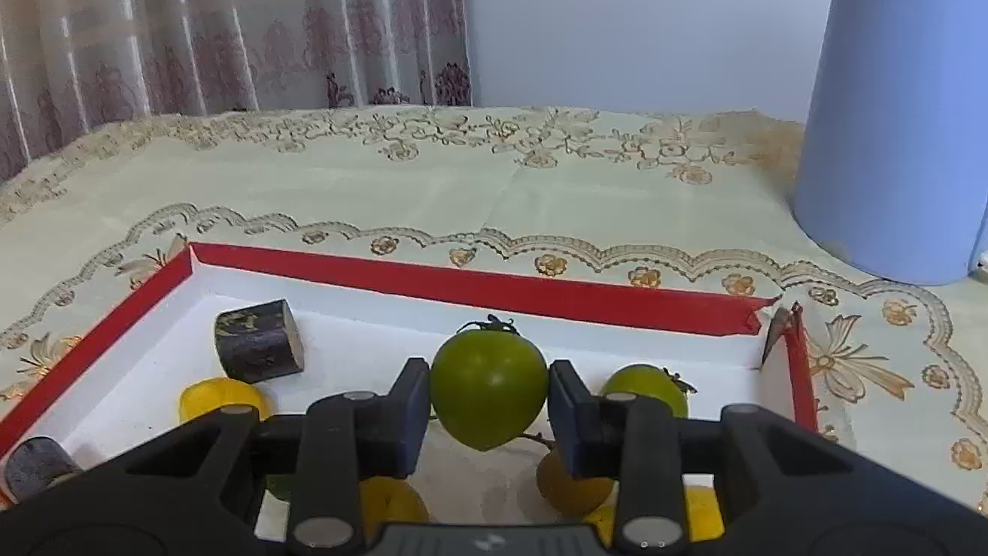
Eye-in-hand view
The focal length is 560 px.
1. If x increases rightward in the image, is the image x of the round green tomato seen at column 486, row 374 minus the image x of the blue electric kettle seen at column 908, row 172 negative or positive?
Negative
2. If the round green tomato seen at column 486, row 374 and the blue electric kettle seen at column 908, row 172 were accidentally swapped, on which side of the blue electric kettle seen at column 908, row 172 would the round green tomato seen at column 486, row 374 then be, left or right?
Right
